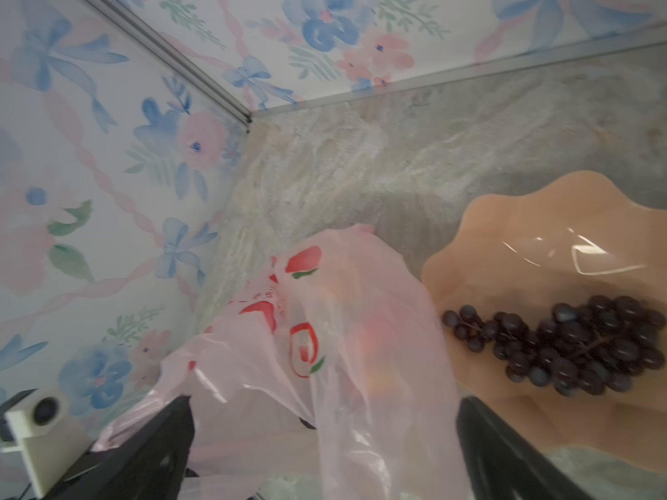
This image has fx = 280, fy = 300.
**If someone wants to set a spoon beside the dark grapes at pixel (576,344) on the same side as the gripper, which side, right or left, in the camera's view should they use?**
Left

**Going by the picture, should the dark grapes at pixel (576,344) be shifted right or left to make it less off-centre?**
Left

